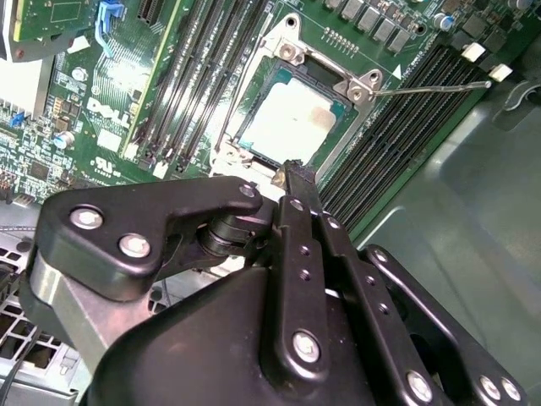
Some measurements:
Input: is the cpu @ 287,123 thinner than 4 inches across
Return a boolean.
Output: True
